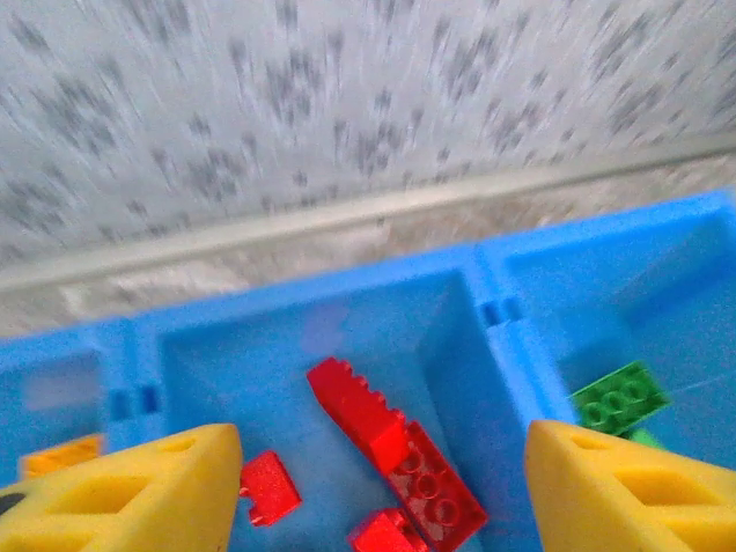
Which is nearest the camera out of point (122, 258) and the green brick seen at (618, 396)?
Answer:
The green brick seen at (618, 396).
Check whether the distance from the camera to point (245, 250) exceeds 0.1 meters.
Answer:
Yes.
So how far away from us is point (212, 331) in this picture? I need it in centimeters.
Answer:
19.6 centimeters.
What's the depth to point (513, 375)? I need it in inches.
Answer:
7.4 inches.
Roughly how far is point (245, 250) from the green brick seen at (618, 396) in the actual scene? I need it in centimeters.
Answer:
26.4 centimeters.
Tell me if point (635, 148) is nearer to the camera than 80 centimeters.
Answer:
Yes.
